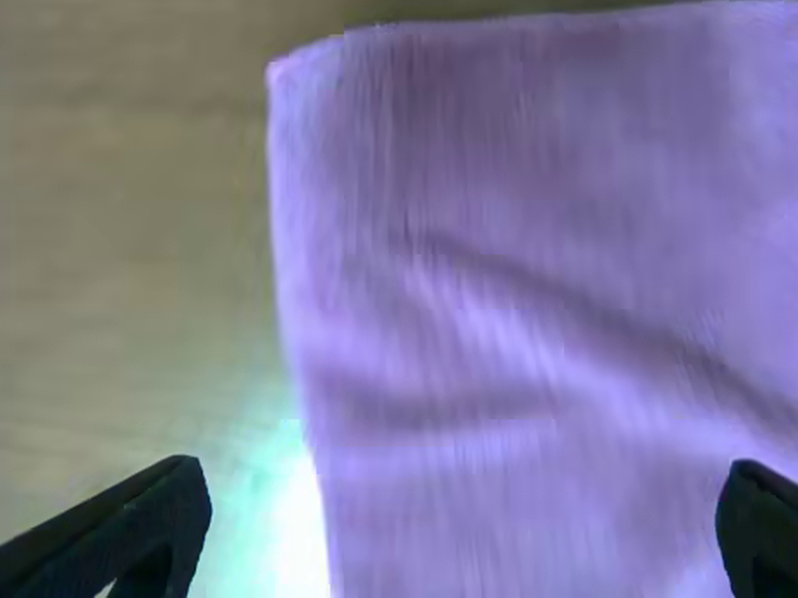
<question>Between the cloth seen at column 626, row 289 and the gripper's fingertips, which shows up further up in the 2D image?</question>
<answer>the cloth seen at column 626, row 289</answer>
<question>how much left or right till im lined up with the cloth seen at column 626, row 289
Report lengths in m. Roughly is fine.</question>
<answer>0.07 meters to the right</answer>
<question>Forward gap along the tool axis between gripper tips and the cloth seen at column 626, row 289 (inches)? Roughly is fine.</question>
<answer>5 inches</answer>
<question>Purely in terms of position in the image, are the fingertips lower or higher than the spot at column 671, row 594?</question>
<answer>higher</answer>
